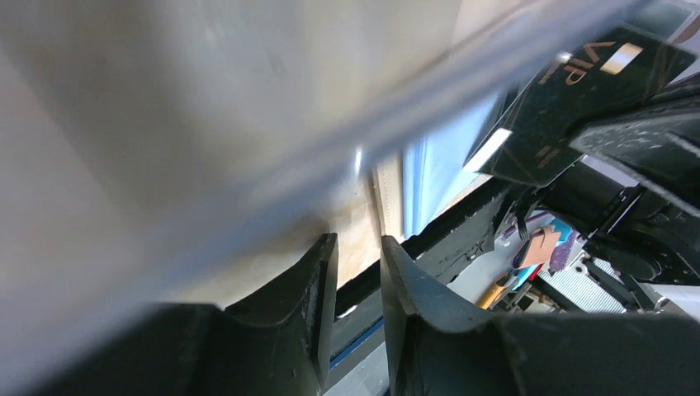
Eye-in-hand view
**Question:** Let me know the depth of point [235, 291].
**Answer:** Roughly 13.1 centimeters.

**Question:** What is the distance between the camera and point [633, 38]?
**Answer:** About 13.7 centimeters from the camera.

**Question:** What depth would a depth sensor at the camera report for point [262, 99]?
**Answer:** Depth: 8.5 centimeters.

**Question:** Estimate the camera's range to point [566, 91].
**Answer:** 15.4 centimeters, roughly.

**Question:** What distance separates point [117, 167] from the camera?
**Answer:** About 7.2 centimeters from the camera.

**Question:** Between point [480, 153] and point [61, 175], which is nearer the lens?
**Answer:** I'd say point [61, 175].

